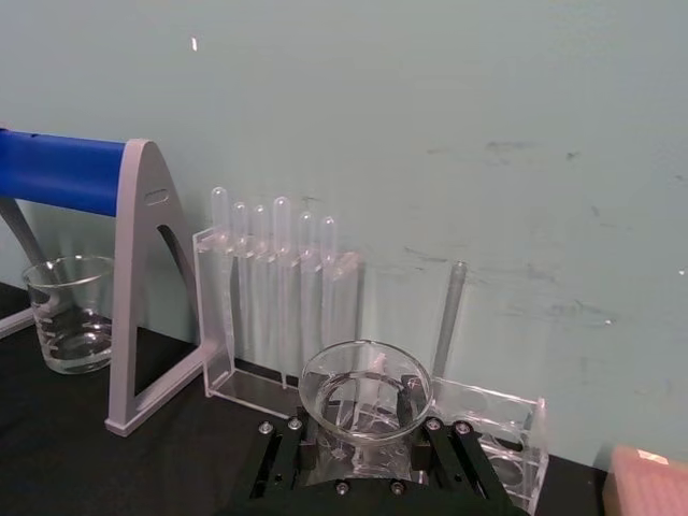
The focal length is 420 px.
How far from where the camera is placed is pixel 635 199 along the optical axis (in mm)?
314

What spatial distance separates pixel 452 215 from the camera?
37.3 cm

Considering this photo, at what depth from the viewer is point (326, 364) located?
160 millimetres

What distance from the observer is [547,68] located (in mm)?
308

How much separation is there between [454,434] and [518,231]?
25.6 cm

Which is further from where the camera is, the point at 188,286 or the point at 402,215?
the point at 188,286

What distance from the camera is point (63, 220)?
602 millimetres

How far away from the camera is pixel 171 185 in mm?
411

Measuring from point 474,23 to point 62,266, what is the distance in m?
0.519

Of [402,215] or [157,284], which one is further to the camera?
[157,284]

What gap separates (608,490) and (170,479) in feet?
1.227

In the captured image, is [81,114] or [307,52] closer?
[307,52]

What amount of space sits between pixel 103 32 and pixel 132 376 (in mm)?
371

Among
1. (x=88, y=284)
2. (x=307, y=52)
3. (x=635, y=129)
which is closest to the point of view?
(x=635, y=129)

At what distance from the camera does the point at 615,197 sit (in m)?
0.318

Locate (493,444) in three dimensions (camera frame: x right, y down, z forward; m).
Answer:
(0.146, 0.178, 0.402)

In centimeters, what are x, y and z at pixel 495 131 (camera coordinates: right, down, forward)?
(12.3, -10.1, 33.6)

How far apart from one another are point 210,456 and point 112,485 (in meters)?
0.082

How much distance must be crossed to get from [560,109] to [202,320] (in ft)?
1.230

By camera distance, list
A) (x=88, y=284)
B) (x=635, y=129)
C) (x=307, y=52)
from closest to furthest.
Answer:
(x=635, y=129) < (x=307, y=52) < (x=88, y=284)

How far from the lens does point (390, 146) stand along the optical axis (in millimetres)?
374

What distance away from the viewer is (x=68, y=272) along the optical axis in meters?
0.515

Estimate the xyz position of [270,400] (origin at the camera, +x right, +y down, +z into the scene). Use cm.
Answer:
(-7.8, 15.5, 46.1)
